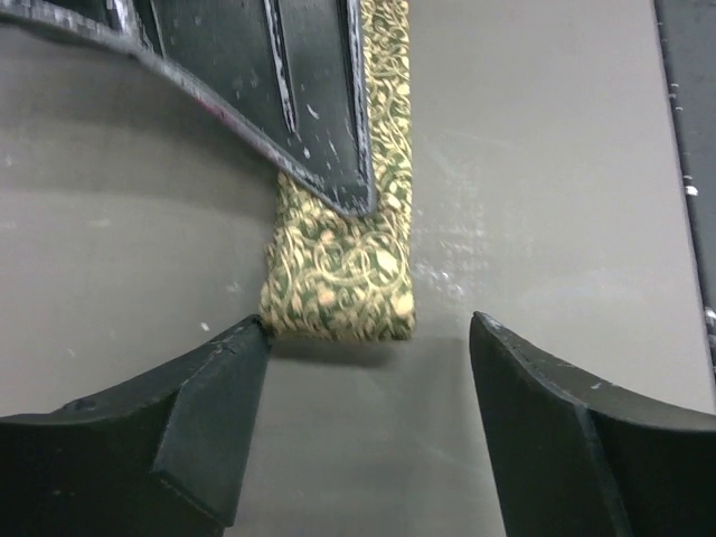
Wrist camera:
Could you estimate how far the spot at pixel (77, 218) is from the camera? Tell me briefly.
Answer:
From where the picture was taken, the spot at pixel (77, 218) is about 15.7 centimetres away.
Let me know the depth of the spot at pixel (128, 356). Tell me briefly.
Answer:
Looking through the camera, the spot at pixel (128, 356) is about 14.7 centimetres away.
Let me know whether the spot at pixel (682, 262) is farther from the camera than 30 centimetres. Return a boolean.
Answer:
False
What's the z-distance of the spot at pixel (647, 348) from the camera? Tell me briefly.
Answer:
The camera is separated from the spot at pixel (647, 348) by 16.6 centimetres.
